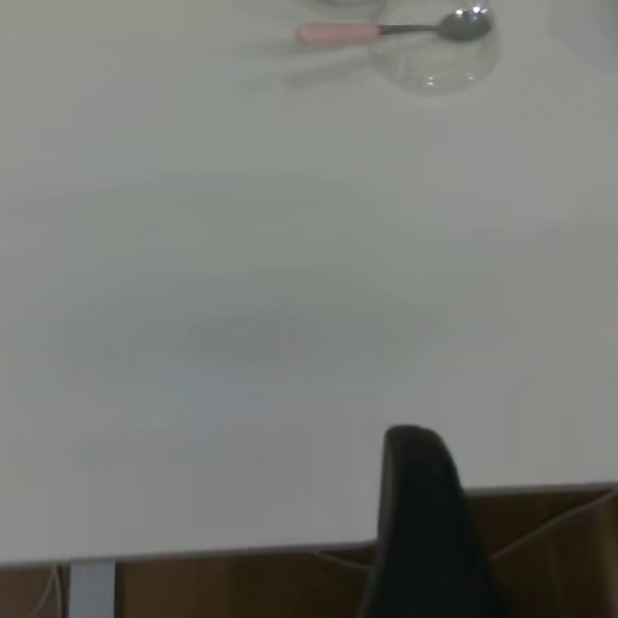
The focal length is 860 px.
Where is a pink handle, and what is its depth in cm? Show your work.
Pixel: (318, 32)
Opposite edges: (294, 35), (379, 32)
Size in pixels = √((379 − 294)² + (35 − 32)²) = 85 px
Actual size ≈ 5.7 cm
Distance = focal length × actual size / size in pixels = 860 × 5.7 / 85 = 57.7 cm
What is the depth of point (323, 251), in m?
0.516
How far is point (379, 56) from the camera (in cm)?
57.8
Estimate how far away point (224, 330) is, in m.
0.493
